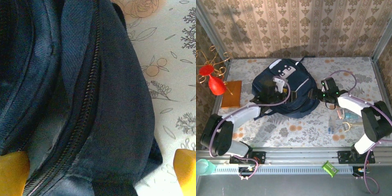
- the zip located at 86,110 target offset from the gripper tips: left by 1 cm, up by 3 cm, back by 0 cm
